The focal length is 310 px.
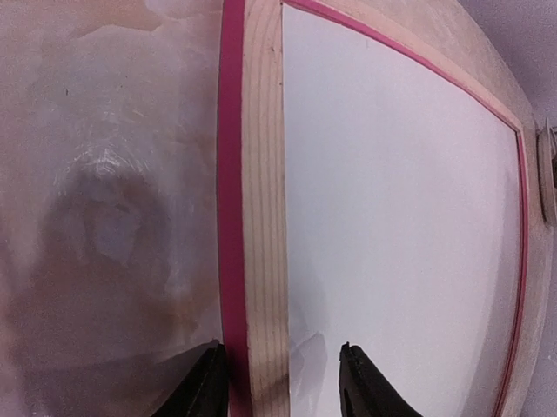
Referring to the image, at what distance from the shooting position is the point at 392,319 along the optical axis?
135 mm

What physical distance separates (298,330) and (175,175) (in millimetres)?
69

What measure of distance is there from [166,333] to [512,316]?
0.355 m

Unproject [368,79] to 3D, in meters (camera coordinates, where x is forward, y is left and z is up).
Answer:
(0.137, -0.044, 0.063)

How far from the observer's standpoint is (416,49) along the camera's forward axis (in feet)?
0.541

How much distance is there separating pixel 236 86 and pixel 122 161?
4.3 centimetres

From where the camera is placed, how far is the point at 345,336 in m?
0.119

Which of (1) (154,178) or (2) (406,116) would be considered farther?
(2) (406,116)

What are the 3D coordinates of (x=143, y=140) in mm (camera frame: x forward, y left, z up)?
(86, 42, 21)

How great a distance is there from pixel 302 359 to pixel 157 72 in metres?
0.114

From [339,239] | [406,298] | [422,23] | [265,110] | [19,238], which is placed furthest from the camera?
[422,23]

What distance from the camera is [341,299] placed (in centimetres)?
11.8

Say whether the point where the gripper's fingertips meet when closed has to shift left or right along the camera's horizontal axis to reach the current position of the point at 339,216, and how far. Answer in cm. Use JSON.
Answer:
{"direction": "right", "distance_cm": 2.3}

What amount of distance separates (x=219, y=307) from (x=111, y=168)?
0.056 meters

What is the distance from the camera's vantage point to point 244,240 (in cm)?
8.9

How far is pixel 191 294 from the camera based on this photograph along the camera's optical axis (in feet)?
0.306

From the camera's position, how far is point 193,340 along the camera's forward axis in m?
0.092

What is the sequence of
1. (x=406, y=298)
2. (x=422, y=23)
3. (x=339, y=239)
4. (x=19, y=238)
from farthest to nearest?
(x=422, y=23) → (x=406, y=298) → (x=339, y=239) → (x=19, y=238)

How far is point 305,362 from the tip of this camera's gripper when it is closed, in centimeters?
1.7

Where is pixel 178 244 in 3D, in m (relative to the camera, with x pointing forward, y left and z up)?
(0.092, 0.031, -0.011)

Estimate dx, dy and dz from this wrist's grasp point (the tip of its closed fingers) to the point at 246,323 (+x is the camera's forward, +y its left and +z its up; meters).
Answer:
(-0.007, 0.011, 0.017)

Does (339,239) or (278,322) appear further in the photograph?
(339,239)

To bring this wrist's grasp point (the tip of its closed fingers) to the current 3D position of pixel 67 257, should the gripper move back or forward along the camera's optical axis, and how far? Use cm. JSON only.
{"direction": "back", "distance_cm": 2.1}

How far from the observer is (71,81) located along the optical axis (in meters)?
0.074

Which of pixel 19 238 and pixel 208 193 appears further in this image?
pixel 208 193

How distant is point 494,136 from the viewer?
235mm
